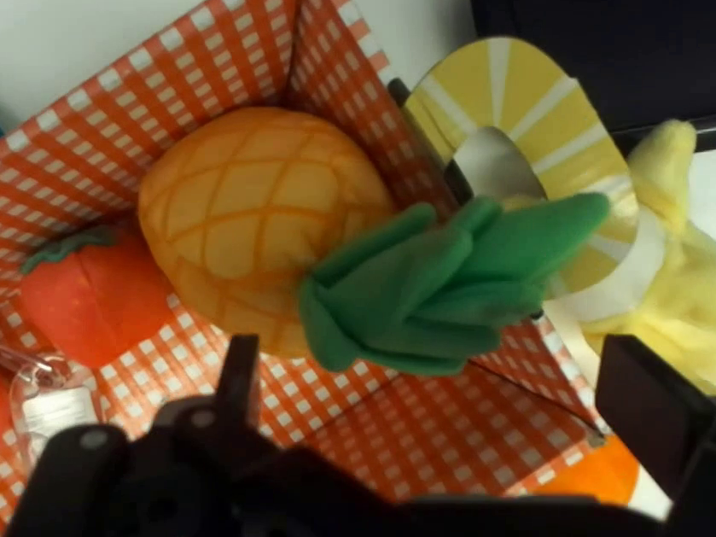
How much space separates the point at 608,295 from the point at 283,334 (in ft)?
0.449

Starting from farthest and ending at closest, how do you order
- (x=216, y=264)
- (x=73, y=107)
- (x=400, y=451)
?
1. (x=400, y=451)
2. (x=216, y=264)
3. (x=73, y=107)

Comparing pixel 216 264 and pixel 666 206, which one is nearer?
pixel 216 264

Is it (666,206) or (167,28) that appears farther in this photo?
(666,206)

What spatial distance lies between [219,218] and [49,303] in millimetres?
90

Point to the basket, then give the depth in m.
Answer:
(113, 132), 0.190 m

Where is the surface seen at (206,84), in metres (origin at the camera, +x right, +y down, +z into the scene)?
(-0.050, -0.060, 0.202)

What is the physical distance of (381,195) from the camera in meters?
0.202

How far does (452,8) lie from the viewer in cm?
28.0

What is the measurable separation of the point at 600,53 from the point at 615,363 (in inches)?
7.14

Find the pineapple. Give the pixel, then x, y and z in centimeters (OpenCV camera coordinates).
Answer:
(300, 252), at (-1.7, -0.5, 18.1)

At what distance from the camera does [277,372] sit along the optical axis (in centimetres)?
28.7

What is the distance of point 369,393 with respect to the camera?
29.6 centimetres

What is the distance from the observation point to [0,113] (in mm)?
261

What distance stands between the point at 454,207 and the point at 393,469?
10.9 centimetres

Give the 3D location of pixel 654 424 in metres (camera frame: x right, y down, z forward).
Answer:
(0.063, 0.033, 0.140)

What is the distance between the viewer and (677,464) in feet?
0.436

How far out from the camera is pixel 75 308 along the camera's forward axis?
228 millimetres

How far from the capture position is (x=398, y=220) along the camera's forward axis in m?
0.174
